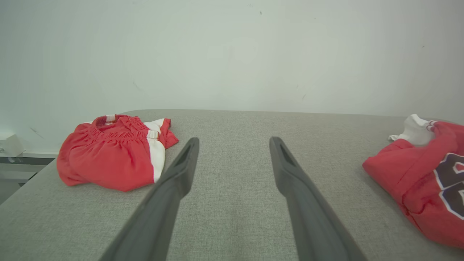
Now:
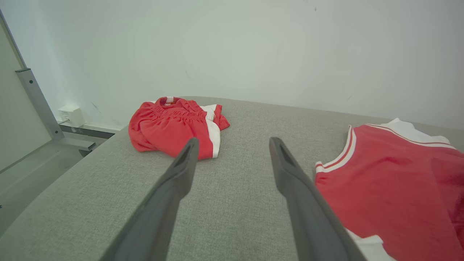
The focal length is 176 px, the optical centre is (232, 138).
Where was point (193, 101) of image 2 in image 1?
[137, 118]
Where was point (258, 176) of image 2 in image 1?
[207, 196]
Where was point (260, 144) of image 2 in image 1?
[211, 158]
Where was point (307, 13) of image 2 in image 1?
[252, 18]
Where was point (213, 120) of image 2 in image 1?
[157, 138]
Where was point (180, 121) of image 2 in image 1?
[116, 145]
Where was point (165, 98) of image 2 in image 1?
[104, 117]
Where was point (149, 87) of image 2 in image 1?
[95, 103]
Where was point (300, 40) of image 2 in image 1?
[249, 45]
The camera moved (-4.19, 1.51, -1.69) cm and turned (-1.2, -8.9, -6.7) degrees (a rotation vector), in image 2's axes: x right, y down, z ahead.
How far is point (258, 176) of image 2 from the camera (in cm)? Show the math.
Match in image 1: (207, 196)
Lens distortion: small
With the camera's turn undone = (207, 196) rotated by (1.2, 8.9, 6.7) degrees = (228, 190)
Disparity in x = 228 - 258 = -30 px
Pixels from centre = 228 - 232 = -4 px
Depth = (focal length · move right - pixels from centre · move ahead) / disparity = (176 · (-4.19) - (-4) · (-1.69)) / (-30) = (-737.44 - 6.76) / (-30) = -744.2 / (-30) = 24.8 cm
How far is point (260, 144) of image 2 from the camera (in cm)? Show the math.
Match in image 1: (211, 158)
Lens distortion: small
With the camera's turn undone = (211, 158) rotated by (1.2, 8.9, 6.7) degrees = (236, 153)
Disparity in x = 236 - 260 = -24 px
Pixels from centre = 236 - 232 = 4 px
Depth = (focal length · move right - pixels from centre · move ahead) / disparity = (176 · (-4.19) - 4 · (-1.69)) / (-24) = (-737.44 - (-6.76)) / (-24) = -730.68 / (-24) = 30.4 cm
